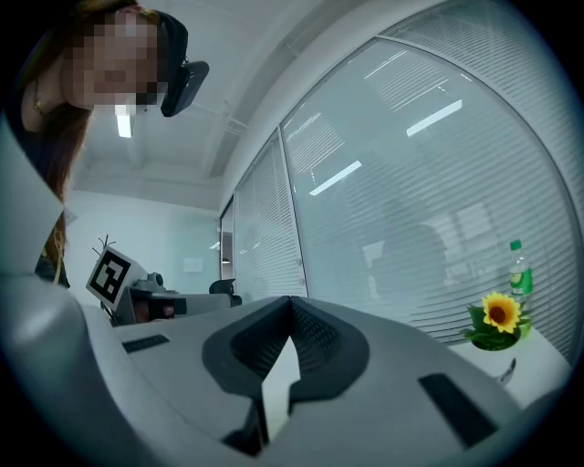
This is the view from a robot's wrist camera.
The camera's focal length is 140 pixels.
### Which sits further from the lens, the spot at pixel (408, 168) or the spot at pixel (242, 257)?
spot at pixel (242, 257)

### What depth does the camera see the spot at pixel (310, 263) at? I need it in centimeters. Number only.
64.9

### Depth reading at the spot at pixel (309, 240)? I need it in centimeters. Number only.
67.2

### Find the depth of the spot at pixel (362, 218). I need it in centimeters. Number only.
48.2

